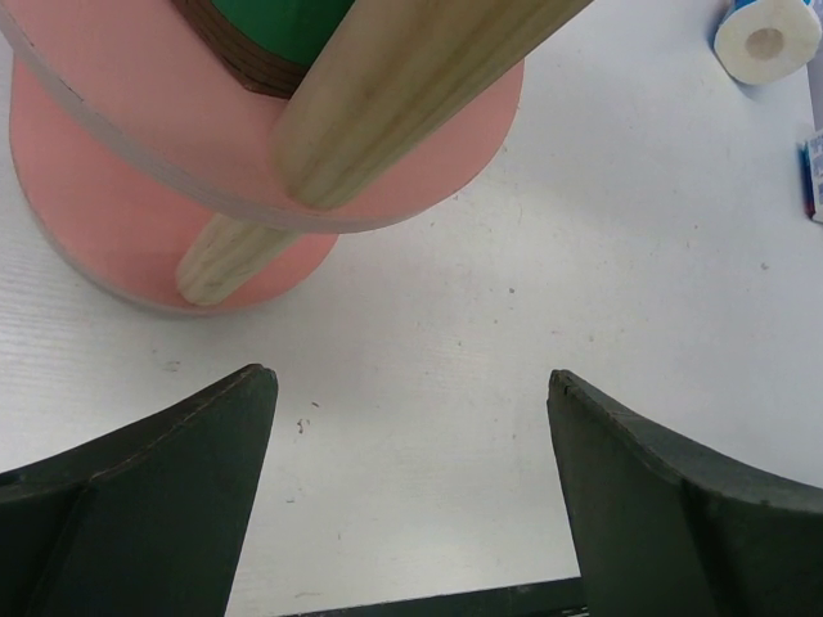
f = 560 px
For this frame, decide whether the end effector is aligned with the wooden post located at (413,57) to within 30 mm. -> Nope
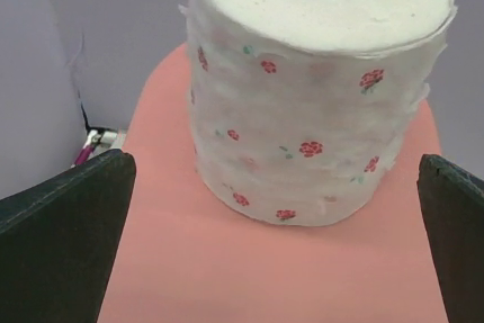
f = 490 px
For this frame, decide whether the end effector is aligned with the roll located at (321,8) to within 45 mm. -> Yep
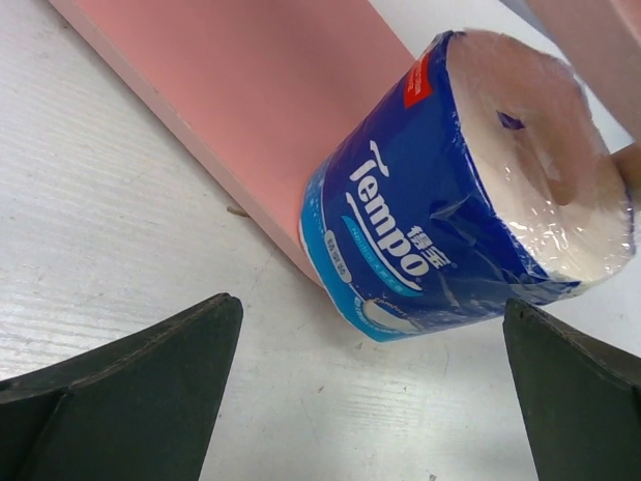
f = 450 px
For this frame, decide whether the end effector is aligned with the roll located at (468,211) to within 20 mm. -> Nope
